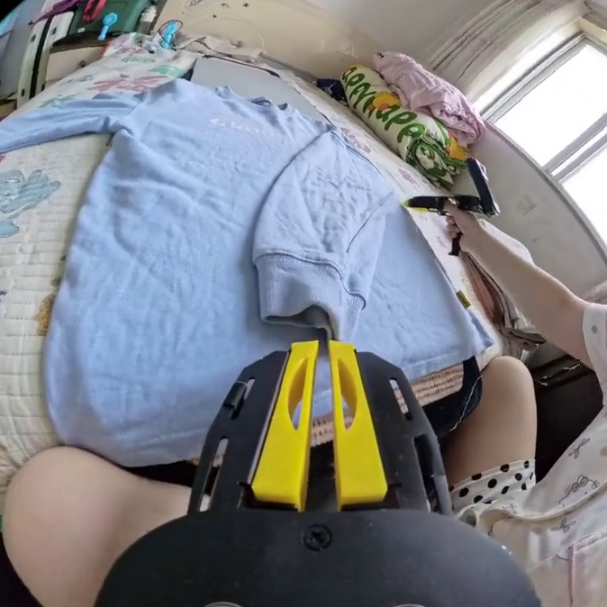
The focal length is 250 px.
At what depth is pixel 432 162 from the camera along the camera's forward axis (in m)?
1.41

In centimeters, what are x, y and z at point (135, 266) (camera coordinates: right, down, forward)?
(-15.7, -3.9, 21.0)

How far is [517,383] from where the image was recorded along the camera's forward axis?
0.42 metres

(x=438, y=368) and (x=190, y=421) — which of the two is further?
(x=438, y=368)

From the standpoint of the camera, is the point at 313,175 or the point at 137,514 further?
the point at 313,175

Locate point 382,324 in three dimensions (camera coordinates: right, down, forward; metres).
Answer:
(0.103, 0.026, 0.319)

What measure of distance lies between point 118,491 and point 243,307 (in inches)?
7.48

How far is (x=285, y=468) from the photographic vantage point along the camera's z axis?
0.06 meters

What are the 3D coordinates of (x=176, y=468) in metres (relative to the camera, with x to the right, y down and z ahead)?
(-0.104, 0.125, 0.158)

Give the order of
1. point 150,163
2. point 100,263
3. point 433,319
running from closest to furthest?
point 100,263 → point 150,163 → point 433,319

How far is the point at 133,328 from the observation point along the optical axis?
18.1 cm

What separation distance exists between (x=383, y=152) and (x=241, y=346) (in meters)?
1.30

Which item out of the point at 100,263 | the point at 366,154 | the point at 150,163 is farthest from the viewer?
the point at 366,154

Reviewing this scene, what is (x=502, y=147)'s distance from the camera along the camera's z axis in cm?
125.0

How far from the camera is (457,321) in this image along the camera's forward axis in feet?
1.46

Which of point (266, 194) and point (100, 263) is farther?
point (266, 194)

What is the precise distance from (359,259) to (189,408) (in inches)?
11.95

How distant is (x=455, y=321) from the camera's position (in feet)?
1.43

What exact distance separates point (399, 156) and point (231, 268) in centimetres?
157.0

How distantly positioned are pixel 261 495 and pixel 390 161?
131.7cm

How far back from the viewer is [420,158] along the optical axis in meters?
1.37

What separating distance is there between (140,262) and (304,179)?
328mm

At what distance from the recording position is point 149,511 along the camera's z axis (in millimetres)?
126
